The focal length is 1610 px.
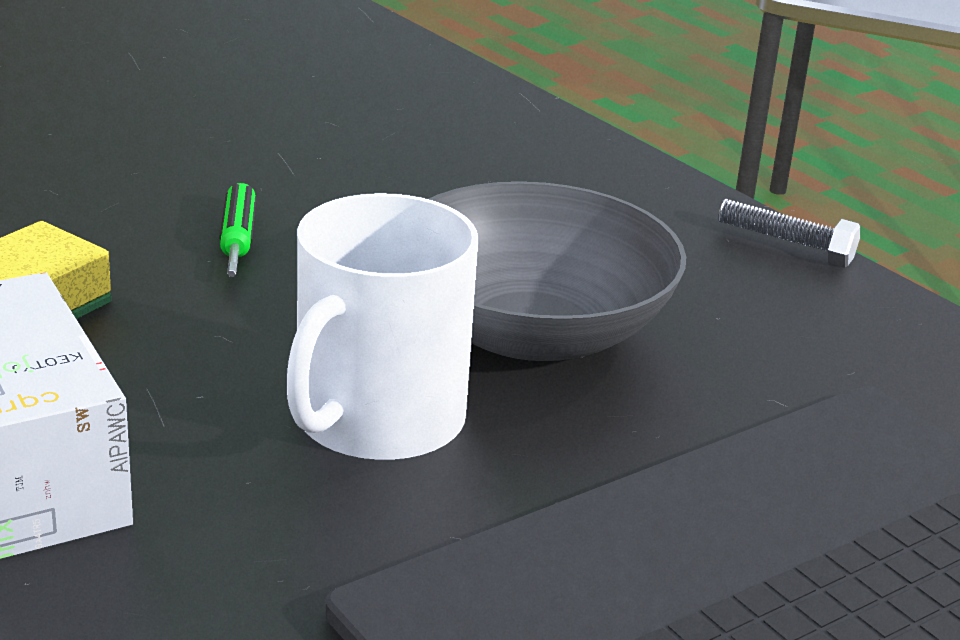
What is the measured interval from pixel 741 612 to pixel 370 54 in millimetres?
697

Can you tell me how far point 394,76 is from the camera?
4.063ft

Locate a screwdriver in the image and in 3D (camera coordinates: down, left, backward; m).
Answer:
(237,223), at (-0.058, 0.146, -0.971)

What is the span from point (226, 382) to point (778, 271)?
1.171 ft

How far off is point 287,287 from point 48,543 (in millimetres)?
263

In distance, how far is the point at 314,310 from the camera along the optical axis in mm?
747

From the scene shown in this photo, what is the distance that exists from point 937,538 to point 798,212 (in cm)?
194.1

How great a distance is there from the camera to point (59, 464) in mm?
708

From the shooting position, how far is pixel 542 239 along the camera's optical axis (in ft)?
3.173

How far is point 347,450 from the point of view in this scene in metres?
0.801

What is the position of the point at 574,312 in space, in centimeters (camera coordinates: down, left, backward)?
(-0.4, -5.5, -93.2)

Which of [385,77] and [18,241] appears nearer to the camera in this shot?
[18,241]

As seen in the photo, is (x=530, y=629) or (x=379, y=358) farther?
(x=379, y=358)

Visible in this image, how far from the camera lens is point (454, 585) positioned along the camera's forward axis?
70.3 cm

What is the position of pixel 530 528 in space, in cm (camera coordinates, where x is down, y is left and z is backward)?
(9.6, -2.3, -74.1)

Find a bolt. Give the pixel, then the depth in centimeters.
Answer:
(796,230), 101.7 centimeters

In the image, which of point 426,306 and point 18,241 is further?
point 18,241

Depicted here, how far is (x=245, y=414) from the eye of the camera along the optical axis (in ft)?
2.717

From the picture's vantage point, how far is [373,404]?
0.785 metres
